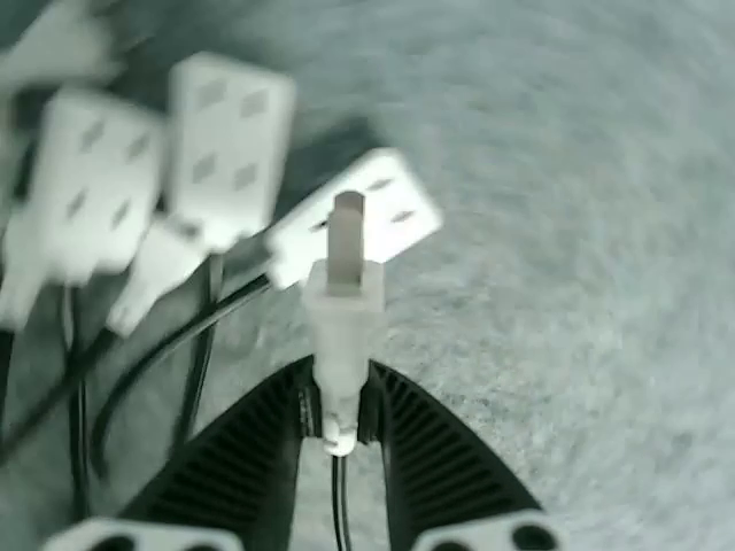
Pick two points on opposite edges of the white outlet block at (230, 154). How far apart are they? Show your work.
Actual span ≈ 5.8 cm
Edge pixels: (226, 250), (234, 61)
Apparent span = √((234 − 226)² + (250 − 61)²) = 189 px
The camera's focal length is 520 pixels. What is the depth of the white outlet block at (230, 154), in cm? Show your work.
Distance = focal length × actual span ÷ apparent span = 520 × 5.8 ÷ 189 = 16.0 cm
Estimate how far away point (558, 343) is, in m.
0.194
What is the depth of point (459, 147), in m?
0.172
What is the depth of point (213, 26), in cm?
16.0
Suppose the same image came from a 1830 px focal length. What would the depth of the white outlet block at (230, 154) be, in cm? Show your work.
Distance = focal length × actual span ÷ apparent span = 1830 × 5.8 ÷ 189 = 56.2 cm
